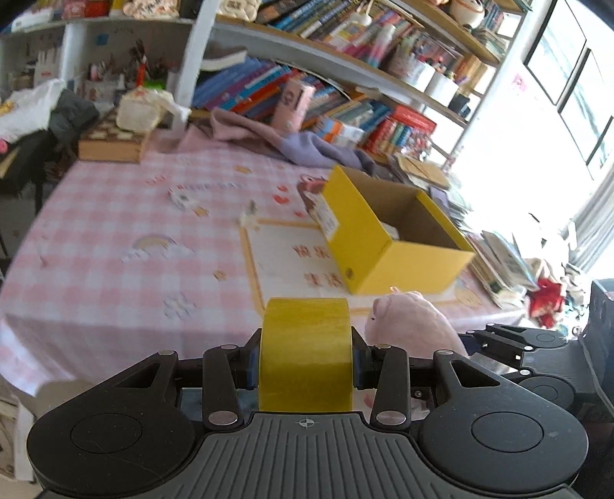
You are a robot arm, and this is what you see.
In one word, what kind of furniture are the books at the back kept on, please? Shelves
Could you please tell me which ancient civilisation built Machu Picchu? The Inca
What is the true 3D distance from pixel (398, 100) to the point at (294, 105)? 587 mm.
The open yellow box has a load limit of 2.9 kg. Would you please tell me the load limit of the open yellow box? The load limit of the open yellow box is 2.9 kg.
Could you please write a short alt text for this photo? A robot gripper faces a table with a pink checked cloth and an open yellow box, with shelves of books behind.
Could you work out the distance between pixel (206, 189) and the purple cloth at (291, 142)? 285 mm.
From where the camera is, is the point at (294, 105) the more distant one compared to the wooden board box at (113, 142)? Yes.
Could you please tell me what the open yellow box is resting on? The open yellow box is resting on the table covered with a pink checked cloth.
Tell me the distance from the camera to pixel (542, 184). 1665 mm.
